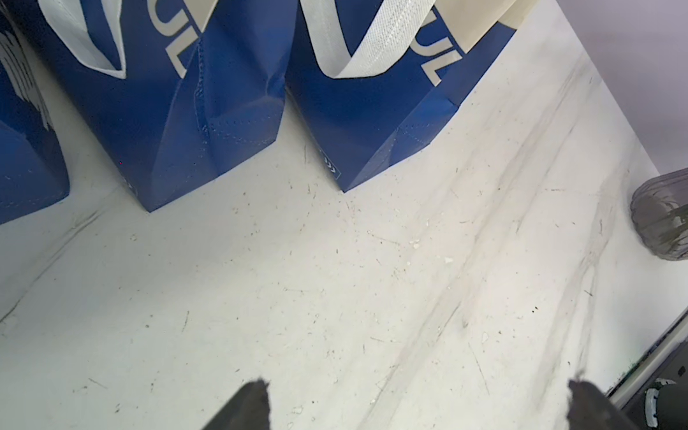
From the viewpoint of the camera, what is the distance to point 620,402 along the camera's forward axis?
0.416m

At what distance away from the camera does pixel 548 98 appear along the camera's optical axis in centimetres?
53.2

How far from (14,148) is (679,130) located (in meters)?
0.763

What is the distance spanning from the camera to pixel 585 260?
46.4 cm

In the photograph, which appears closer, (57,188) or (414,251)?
(57,188)

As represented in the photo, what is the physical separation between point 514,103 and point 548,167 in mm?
88

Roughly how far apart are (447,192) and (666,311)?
1.041 feet

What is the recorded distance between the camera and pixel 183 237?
13.86 inches

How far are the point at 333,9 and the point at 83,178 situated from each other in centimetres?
21.0

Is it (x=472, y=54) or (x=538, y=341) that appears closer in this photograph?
(x=472, y=54)

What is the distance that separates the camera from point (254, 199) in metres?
0.377

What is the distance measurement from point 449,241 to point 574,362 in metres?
0.173

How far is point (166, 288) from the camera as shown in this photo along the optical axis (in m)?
0.339

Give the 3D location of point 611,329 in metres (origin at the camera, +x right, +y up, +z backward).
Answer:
(0.296, -0.119, -0.444)

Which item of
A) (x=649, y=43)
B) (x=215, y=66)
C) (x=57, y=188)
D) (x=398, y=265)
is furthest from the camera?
(x=649, y=43)

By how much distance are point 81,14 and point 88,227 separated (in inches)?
5.41

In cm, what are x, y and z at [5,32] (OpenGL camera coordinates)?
(-20.8, 11.0, -30.4)

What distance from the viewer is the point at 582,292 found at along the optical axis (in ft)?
1.470

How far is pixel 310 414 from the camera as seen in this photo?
1.114 feet

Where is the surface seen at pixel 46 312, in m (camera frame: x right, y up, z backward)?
(-0.180, -0.054, -0.317)

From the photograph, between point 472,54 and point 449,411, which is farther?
point 449,411

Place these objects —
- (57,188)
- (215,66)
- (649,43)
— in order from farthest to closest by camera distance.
(649,43) > (57,188) > (215,66)

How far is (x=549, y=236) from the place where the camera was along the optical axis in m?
0.460
